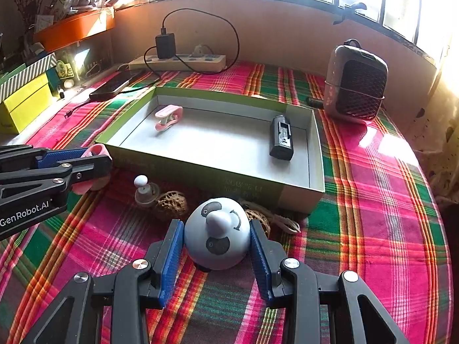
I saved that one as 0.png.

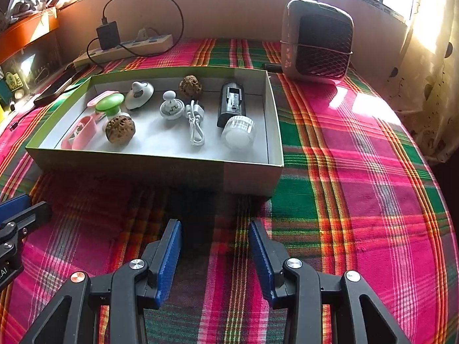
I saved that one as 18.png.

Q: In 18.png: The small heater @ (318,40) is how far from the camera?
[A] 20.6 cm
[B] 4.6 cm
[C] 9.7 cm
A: A
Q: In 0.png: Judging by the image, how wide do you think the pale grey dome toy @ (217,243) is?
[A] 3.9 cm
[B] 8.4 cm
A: A
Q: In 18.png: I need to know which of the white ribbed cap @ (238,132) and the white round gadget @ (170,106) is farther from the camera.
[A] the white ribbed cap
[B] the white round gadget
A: B
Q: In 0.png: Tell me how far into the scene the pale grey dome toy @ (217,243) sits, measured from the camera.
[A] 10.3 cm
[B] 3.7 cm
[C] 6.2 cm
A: A
